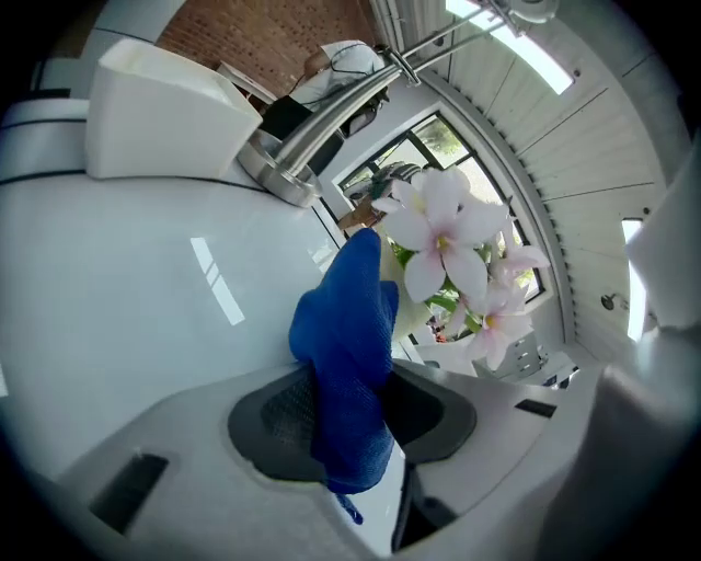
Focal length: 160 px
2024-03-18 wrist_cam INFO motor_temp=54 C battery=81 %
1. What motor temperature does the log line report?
The log line reports a motor temperature of 54 C.
2. Verify: the blue cloth at <347, 356> has smaller depth from the camera than the surface at <274, 193>. (yes/no)
yes
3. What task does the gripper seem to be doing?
It seems to be wiping the white surface with a blue cloth.
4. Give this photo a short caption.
Gripper with blue cloth beside pink flowers
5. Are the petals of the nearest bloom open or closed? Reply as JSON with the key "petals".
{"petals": "open"}
